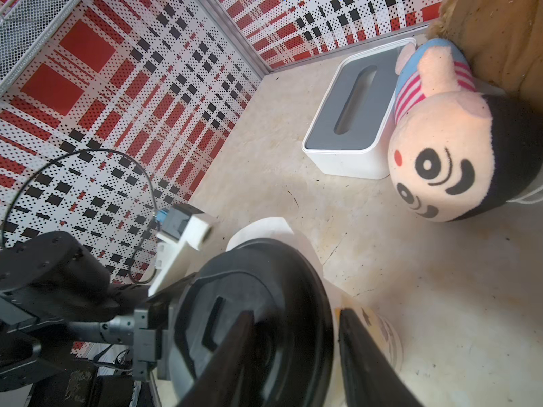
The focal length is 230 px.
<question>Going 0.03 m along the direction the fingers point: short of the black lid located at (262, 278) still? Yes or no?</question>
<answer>No</answer>
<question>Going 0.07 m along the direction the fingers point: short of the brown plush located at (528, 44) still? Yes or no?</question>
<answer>Yes</answer>
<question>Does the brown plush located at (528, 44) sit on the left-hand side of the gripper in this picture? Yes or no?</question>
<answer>No</answer>
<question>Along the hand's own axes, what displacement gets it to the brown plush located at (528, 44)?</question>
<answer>Right: 18.1 cm, then up: 11.0 cm, then forward: 14.9 cm</answer>
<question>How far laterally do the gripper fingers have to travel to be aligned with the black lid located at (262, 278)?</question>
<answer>Left: 1.5 cm</answer>
